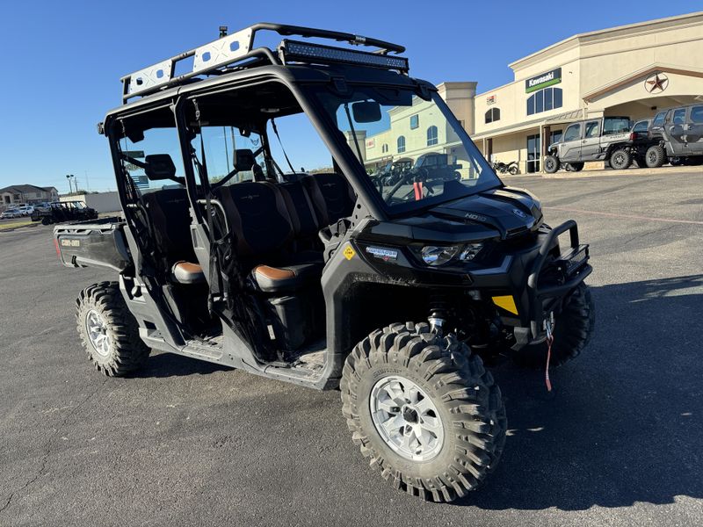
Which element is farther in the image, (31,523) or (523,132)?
(523,132)

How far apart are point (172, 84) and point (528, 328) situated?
308 cm

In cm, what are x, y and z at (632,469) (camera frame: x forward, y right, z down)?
(285, 162, 119)

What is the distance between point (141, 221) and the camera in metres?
4.31

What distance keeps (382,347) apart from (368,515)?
0.91 meters

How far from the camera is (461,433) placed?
2.56m

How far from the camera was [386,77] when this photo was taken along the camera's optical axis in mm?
3459

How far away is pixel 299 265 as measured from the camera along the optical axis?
3760 millimetres

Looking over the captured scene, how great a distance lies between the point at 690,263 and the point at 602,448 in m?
5.00

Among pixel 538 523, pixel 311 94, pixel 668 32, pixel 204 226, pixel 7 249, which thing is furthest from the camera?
pixel 668 32

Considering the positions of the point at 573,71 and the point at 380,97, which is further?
the point at 573,71

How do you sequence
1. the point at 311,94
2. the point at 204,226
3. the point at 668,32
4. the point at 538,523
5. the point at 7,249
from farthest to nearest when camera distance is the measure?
the point at 668,32 > the point at 7,249 > the point at 204,226 > the point at 311,94 > the point at 538,523

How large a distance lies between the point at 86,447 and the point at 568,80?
3394cm

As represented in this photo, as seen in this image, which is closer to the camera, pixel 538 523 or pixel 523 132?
pixel 538 523

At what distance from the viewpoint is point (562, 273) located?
3.01m

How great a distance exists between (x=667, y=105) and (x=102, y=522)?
3428 cm

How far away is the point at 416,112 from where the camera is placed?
11.9 ft

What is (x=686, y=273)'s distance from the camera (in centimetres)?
640

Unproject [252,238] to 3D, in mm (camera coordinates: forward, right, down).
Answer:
(4051, -811, -205)

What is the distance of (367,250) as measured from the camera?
277cm

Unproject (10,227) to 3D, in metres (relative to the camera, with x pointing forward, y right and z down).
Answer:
(40.47, -27.91, -2.99)

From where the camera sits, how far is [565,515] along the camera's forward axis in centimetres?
257

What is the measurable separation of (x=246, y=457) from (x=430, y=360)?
154 cm
